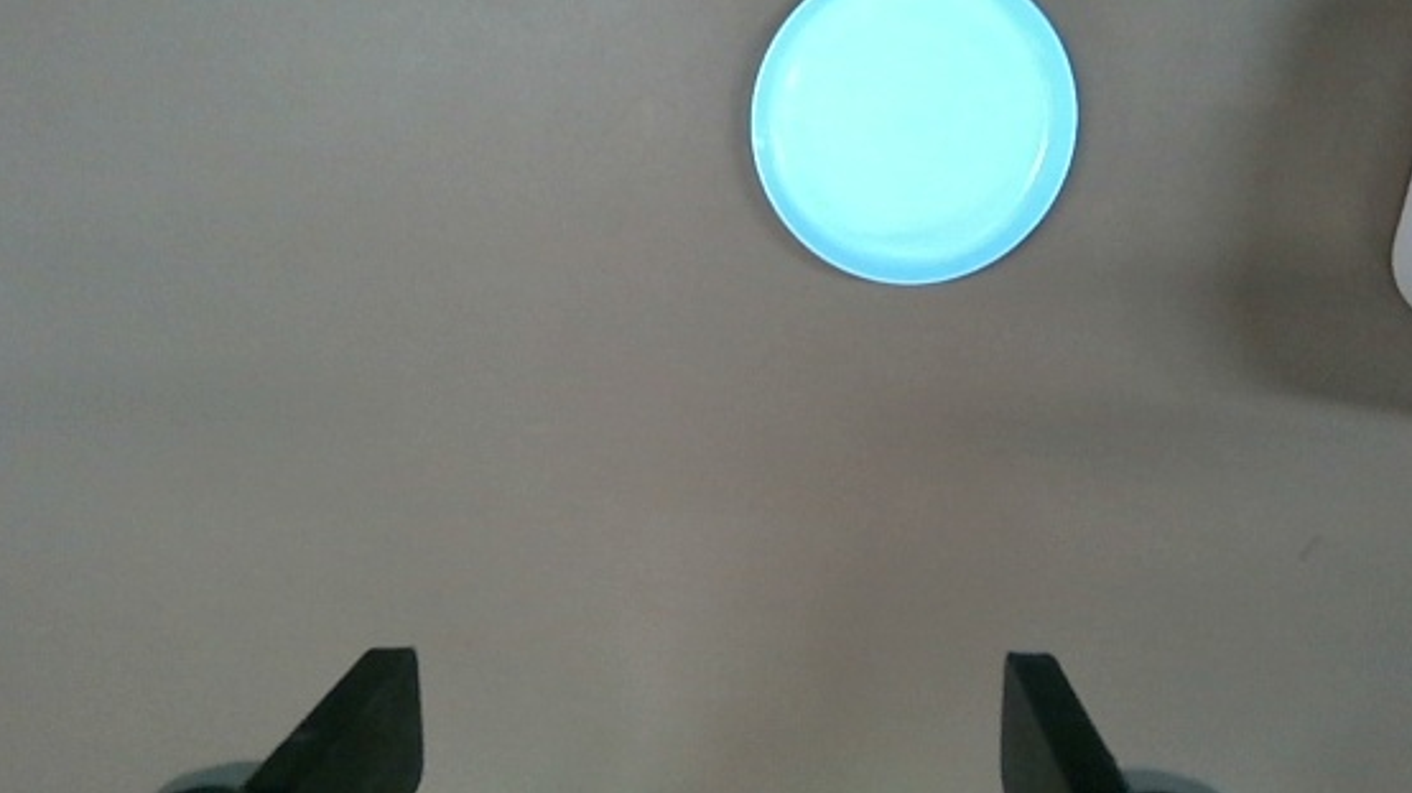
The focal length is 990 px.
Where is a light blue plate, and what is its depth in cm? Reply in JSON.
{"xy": [913, 93], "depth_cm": 57.6}
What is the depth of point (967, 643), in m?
0.654
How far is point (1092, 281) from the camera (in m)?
0.598
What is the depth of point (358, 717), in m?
0.128
